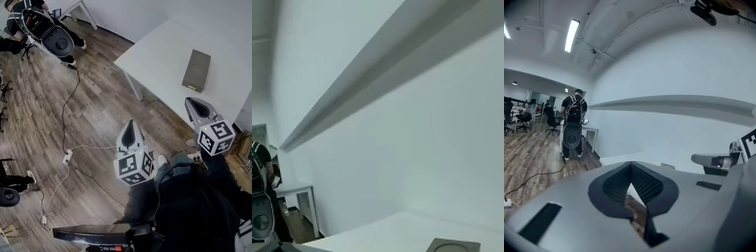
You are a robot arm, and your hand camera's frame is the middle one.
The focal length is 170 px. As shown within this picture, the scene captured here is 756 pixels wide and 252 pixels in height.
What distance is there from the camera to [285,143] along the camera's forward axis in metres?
2.780

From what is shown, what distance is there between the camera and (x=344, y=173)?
4.620ft

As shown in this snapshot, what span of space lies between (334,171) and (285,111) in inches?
53.46

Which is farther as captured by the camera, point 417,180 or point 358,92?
point 358,92

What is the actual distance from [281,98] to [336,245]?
7.956 feet

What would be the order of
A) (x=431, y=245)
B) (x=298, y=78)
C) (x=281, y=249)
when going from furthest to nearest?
(x=298, y=78), (x=431, y=245), (x=281, y=249)

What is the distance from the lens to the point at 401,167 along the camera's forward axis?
92.6 cm

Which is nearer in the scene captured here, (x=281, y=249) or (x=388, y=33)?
(x=281, y=249)

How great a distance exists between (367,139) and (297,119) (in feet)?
3.535

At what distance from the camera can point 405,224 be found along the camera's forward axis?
26.55 inches

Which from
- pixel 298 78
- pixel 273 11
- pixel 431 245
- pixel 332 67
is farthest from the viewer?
pixel 273 11

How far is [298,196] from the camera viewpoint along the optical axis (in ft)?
8.544

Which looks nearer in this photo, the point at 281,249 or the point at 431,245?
the point at 281,249

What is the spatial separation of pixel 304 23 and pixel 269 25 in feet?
5.095

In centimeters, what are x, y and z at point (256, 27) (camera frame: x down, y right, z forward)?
(-167.8, -165.6, 208.1)

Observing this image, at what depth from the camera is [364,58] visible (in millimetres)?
909

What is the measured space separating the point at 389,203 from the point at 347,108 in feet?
2.378

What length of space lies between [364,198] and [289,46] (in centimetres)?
172.7

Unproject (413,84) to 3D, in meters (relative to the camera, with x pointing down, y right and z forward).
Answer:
(-0.181, 0.162, 0.838)

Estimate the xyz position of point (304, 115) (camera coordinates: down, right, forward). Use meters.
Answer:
(-0.126, -0.702, 1.600)

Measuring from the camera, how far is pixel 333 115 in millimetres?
1487

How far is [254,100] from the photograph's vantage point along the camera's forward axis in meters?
3.339

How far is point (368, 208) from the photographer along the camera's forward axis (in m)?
1.156
